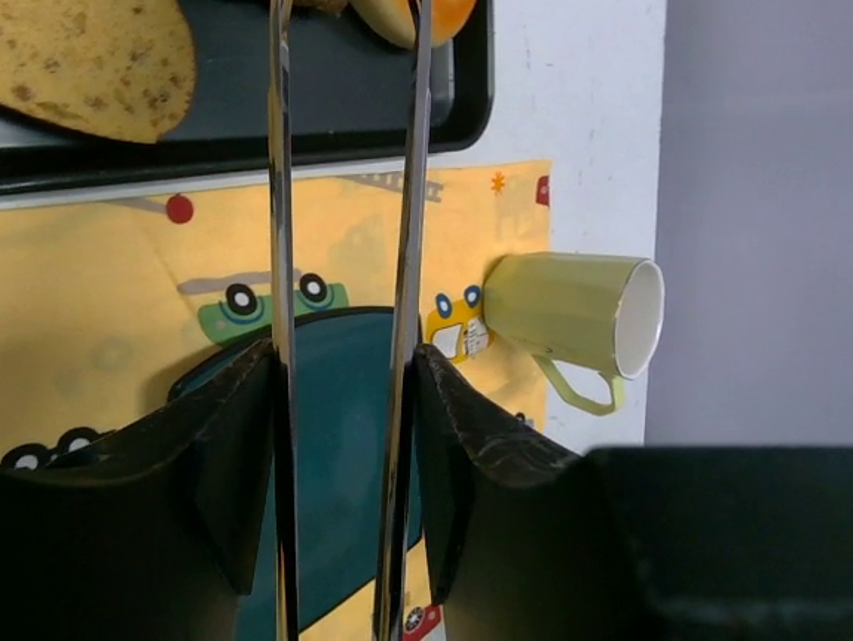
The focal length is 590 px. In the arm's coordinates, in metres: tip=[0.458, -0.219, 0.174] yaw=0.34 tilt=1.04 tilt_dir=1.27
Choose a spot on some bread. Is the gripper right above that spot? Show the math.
Bread: pixel (45, 20)
Going straight down, the gripper lands at: (109, 299)
Error right in the image ≈ -0.028 m
Error up in the image ≈ 0.104 m
Image right, in the arm's axes = (cos(yaw), sin(yaw)) = (cos(0.34), sin(0.34)) = (0.943, 0.333)
Image up, in the arm's axes = (-sin(yaw), cos(yaw)) = (-0.333, 0.943)
Move = error right × image right + error up × image up = -0.028 × (0.943, 0.333) + 0.104 × (-0.333, 0.943) = (-0.061, 0.089) m
New position = tip + move = (0.458, -0.219) + (-0.061, 0.089) = (0.397, -0.130) m
Length of the move = √((-0.061)² + 0.089²) = 0.108 m
Lined up (within 0.02 m)? 0.108 ≥ 0.02, so no
